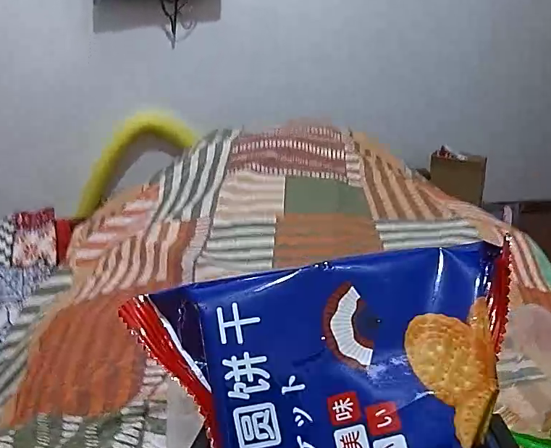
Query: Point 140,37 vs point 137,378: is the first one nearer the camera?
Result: no
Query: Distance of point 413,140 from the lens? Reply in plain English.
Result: That's 67.0 inches.
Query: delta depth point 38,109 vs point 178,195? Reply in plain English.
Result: That's about 28.4 inches.
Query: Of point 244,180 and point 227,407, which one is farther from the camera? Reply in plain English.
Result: It would be point 244,180.
